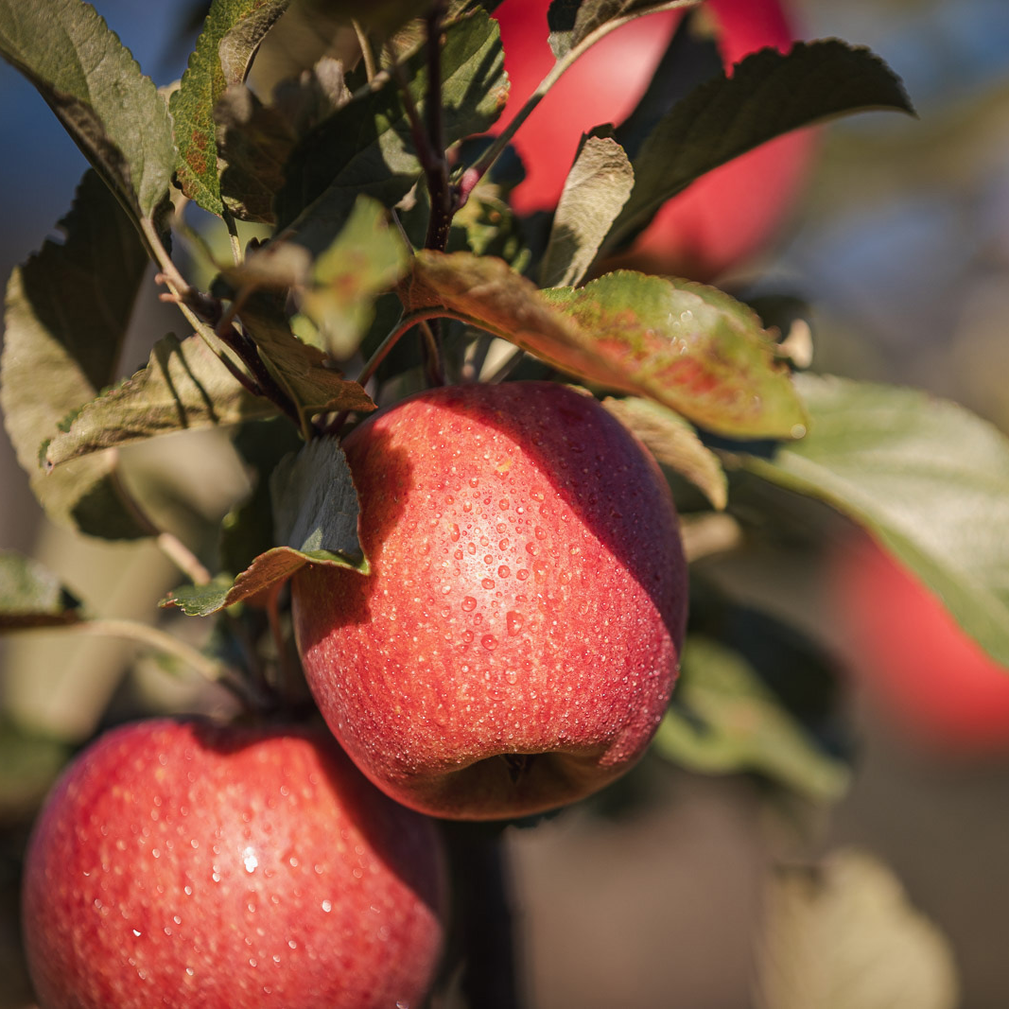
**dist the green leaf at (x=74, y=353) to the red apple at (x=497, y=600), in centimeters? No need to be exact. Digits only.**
13

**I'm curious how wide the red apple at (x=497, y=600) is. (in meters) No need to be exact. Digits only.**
0.07

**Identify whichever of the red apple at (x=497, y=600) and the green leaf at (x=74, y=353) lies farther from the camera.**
green leaf

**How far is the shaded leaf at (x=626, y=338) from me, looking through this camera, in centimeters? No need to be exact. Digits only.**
23

